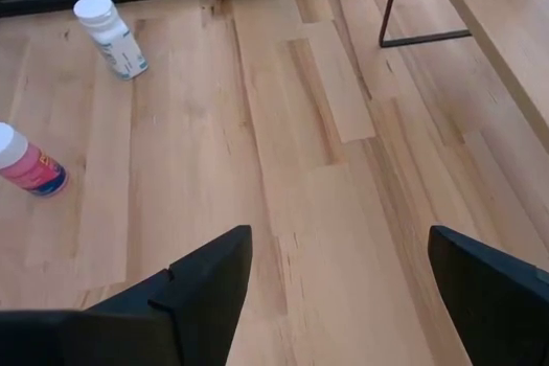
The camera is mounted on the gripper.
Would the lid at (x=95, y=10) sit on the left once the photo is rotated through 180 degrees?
No
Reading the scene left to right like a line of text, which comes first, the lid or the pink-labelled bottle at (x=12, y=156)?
The pink-labelled bottle
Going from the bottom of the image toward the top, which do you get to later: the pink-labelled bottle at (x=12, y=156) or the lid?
The lid
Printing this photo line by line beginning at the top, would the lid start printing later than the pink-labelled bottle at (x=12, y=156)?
No
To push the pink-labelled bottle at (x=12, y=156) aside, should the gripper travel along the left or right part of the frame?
Left
